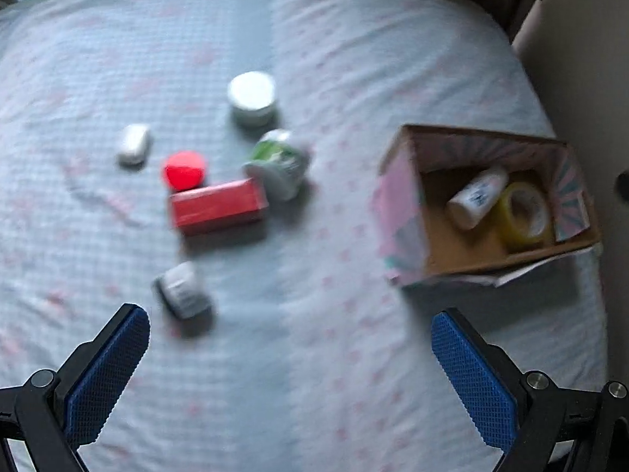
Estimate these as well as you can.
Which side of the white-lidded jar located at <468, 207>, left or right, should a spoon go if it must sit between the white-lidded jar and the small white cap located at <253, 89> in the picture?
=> left
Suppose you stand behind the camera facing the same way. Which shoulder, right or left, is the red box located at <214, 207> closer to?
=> left
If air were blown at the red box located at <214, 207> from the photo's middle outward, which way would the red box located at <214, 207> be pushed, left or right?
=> left
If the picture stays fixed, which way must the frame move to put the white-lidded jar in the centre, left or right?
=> right
